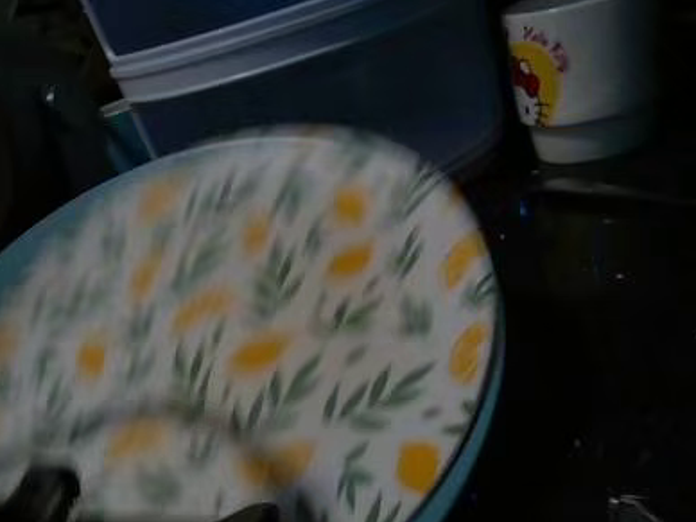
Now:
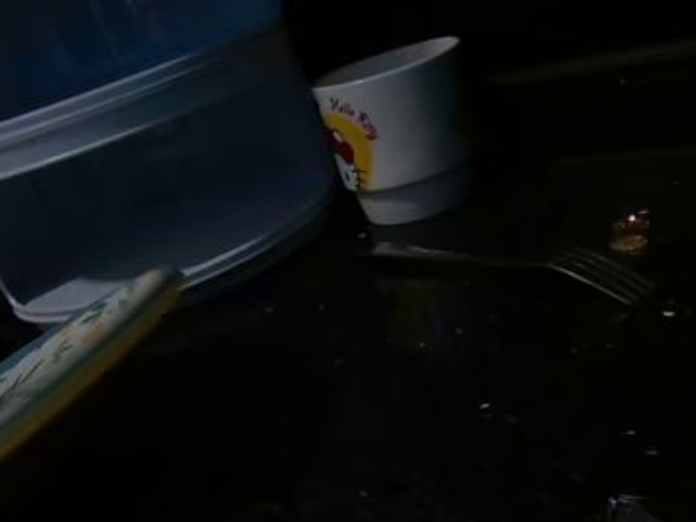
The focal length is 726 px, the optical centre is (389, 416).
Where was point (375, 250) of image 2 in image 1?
[552, 186]
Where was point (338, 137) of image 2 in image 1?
[524, 67]
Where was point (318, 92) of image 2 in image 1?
[510, 19]
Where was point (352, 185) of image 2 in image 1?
[530, 120]
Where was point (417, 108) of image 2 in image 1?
[613, 41]
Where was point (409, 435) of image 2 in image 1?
[621, 357]
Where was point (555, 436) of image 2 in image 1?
out of view
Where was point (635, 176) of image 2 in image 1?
out of view
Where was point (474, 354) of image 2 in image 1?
[680, 287]
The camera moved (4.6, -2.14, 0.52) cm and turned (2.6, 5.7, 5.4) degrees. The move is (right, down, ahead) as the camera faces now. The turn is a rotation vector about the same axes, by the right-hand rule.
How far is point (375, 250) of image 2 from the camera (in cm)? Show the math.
Same point in image 1: (552, 186)
Lens distortion: small
Corrected for the turn = (552, 186) rotated by (-2.6, -5.7, -5.4) degrees = (456, 215)
Disparity in x = 456 - 375 = 81 px
Pixels from centre = 456 - 389 = 67 px
Depth = (focal length * move right - pixels from centre * move ahead) / disparity = (726 * 4.6 - 67 * 0.52) / 81 = (3339.6 - 34.84) / 81 = 3304.76 / 81 = 40.8 cm
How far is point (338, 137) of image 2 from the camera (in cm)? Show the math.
Same point in image 1: (524, 67)
Lens distortion: small
Corrected for the turn = (524, 67) rotated by (-2.6, -5.7, -5.4) degrees = (418, 103)
Disparity in x = 418 - 338 = 80 px
Pixels from centre = 418 - 389 = 29 px
Depth = (focal length * move right - pixels from centre * move ahead) / disparity = (726 * 4.6 - 29 * 0.52) / 80 = (3339.6 - 15.08) / 80 = 3324.52 / 80 = 41.6 cm
